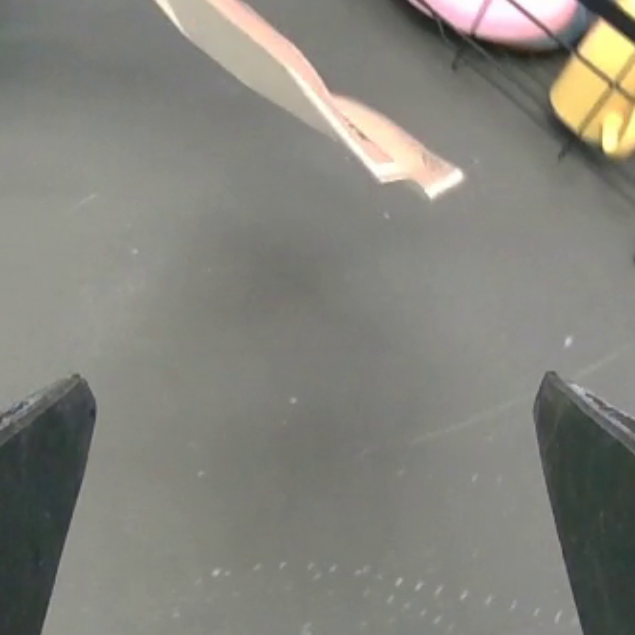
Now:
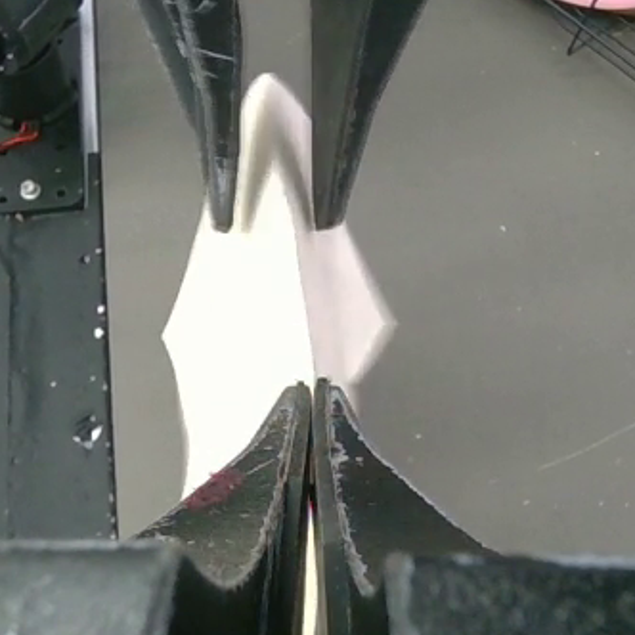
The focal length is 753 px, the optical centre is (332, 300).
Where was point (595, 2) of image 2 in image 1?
[476, 29]
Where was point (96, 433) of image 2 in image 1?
out of view
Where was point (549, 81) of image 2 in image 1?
[434, 93]
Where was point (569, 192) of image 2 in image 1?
[449, 189]
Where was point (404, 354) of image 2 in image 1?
[282, 320]
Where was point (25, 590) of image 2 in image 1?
on the gripper
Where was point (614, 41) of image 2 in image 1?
[494, 68]
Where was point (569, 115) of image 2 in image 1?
[451, 124]
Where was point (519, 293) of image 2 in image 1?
[399, 274]
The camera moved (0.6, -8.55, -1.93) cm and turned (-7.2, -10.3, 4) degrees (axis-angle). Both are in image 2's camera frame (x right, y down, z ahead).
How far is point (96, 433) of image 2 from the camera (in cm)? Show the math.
Same point in image 1: out of view, so can't triangulate
Depth by eye: about 46.9 cm
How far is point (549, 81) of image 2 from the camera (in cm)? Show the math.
Same point in image 1: (434, 93)
Lens distortion: small
Corrected for the turn = (434, 93) rotated by (7.2, 10.3, -4) degrees = (565, -37)
Disparity in y = -37 - 81 = -118 px
Pixels from centre = -37 - 300 = -337 px
Depth = (focal length * move down - pixels from centre * move ahead) / disparity = (753 * (-8.55) - (-337) * (-1.93)) / (-118) = (-6438.15 - 650.41) / (-118) = -7088.56 / (-118) = 60.1 cm
